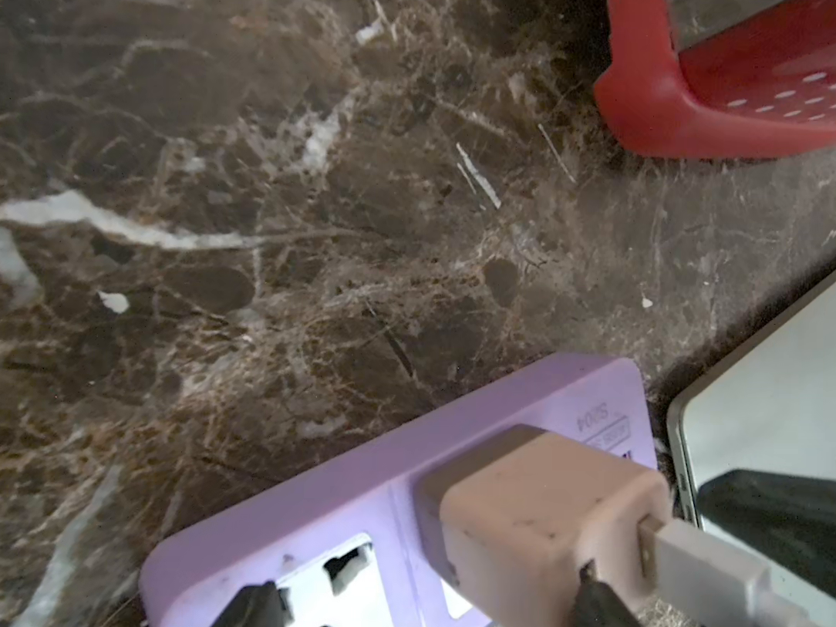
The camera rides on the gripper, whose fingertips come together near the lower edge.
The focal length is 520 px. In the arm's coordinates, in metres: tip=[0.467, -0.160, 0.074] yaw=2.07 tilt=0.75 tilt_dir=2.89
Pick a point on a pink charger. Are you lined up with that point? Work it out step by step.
Pink charger: pixel (536, 536)
Spot straight below the gripper: (351, 554)
Offset right in the picture ~ 0.020 m
Offset up in the picture ~ 0.011 m
Picture right, in the arm's axes = (cos(yaw), sin(yaw)) = (cos(2.07), sin(2.07)) = (-0.479, 0.878)
Picture up, in the arm's axes = (-sin(yaw), cos(yaw)) = (-0.878, -0.479)
Move = offset right * picture right + offset up * picture up = 0.020 * (-0.479, 0.878) + 0.011 * (-0.878, -0.479) = (-0.019, 0.012) m
New position = tip + move = (0.467, -0.160) + (-0.019, 0.012) = (0.448, -0.148) m
Length of the move = sqrt((-0.019)**2 + 0.012**2) = 0.022 m
Lined up (within 0.02 m)? 0.022 >= 0.02, so no
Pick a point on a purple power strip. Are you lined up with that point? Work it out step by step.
Purple power strip: pixel (328, 520)
Spot straight below the gripper: (351, 554)
Offset right in the picture ~ -0.006 m
Offset up in the picture ~ 0.008 m
Picture right, in the arm's axes = (cos(yaw), sin(yaw)) = (cos(2.07), sin(2.07)) = (-0.479, 0.878)
Picture up, in the arm's axes = (-sin(yaw), cos(yaw)) = (-0.878, -0.479)
Move = offset right * picture right + offset up * picture up = -0.006 * (-0.479, 0.878) + 0.008 * (-0.878, -0.479) = (-0.004, -0.009) m
New position = tip + move = (0.467, -0.160) + (-0.004, -0.009) = (0.463, -0.169) m
Length of the move = sqrt((-0.004)**2 + (-0.009)**2) = 0.010 m
Lined up (within 0.02 m)? 0.010 < 0.02, so yes
